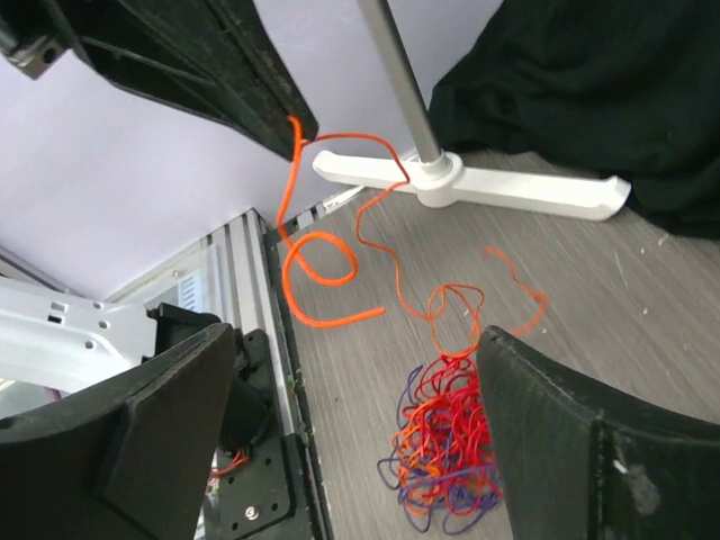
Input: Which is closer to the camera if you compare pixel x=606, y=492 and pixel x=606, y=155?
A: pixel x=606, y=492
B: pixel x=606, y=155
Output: A
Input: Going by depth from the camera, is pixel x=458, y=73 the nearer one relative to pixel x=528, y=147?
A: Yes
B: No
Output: B
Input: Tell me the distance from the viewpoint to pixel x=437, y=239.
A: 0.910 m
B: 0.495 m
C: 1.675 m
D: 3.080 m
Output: B
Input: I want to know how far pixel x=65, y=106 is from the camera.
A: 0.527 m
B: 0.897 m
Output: A
